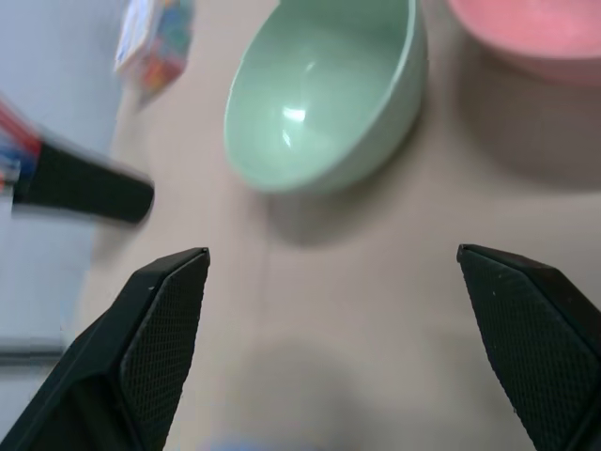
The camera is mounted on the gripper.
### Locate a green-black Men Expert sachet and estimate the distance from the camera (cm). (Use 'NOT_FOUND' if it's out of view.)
NOT_FOUND

